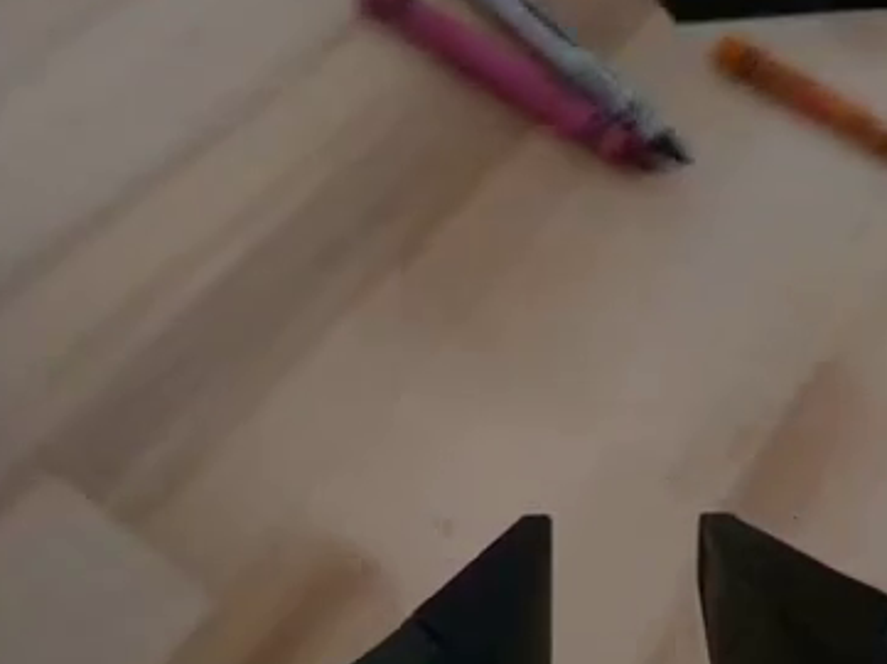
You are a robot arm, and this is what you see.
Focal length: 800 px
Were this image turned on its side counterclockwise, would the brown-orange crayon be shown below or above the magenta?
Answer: Above.
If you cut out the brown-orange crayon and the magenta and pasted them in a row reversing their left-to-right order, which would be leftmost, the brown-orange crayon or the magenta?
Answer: The brown-orange crayon.
